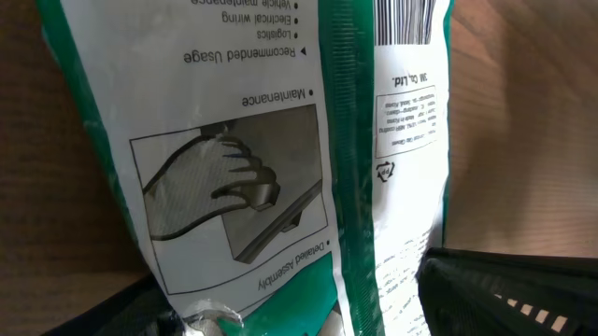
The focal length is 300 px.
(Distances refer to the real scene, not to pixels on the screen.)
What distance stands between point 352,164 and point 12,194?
0.09 metres

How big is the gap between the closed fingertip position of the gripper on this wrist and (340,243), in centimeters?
1.8

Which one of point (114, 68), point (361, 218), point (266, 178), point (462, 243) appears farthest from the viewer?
point (462, 243)

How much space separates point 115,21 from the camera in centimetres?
6.2

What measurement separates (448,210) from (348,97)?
95 mm

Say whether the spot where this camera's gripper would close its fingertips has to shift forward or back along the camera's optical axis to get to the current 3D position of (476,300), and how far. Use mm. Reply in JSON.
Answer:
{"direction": "back", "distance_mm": 30}

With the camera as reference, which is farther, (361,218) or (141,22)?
(361,218)

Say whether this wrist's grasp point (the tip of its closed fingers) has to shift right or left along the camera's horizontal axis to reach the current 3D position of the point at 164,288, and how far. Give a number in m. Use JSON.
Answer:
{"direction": "left", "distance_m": 0.035}

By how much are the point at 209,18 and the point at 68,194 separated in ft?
0.19

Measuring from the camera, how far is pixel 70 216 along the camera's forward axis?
7.9 cm

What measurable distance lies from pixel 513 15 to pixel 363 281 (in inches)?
5.85

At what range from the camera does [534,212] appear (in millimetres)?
200

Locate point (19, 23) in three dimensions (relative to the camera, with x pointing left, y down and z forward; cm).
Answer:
(6.3, -3.3, 6.8)

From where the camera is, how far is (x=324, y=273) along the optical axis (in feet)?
0.33

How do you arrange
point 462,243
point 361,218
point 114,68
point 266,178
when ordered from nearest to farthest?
point 114,68, point 266,178, point 361,218, point 462,243

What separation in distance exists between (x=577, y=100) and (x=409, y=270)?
0.18 meters

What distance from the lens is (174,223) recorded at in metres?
0.08

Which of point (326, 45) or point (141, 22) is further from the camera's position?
point (326, 45)

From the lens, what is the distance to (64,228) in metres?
0.08

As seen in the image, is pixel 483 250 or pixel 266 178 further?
pixel 483 250

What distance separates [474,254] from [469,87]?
7.7 cm

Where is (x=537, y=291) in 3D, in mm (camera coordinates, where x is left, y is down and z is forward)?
(-81, 42, 103)

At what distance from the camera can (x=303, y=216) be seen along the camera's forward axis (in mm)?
93

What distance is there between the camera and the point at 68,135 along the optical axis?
7.5 cm

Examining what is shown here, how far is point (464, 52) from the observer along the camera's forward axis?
0.14m

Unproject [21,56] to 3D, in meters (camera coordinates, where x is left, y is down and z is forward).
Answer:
(0.064, -0.026, 0.069)

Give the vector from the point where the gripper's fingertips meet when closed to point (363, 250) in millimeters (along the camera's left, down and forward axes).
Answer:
(-23, -4, 13)
